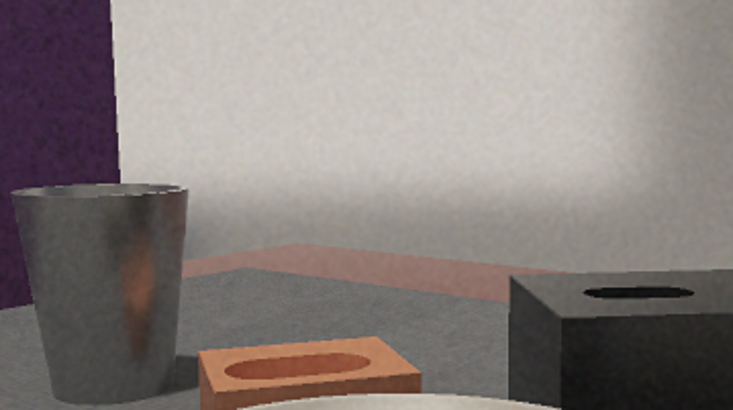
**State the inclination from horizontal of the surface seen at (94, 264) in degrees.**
83

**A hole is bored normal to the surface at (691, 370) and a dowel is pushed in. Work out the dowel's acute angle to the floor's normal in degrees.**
90

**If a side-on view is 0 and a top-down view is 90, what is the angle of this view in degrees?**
5

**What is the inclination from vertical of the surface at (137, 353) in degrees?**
7

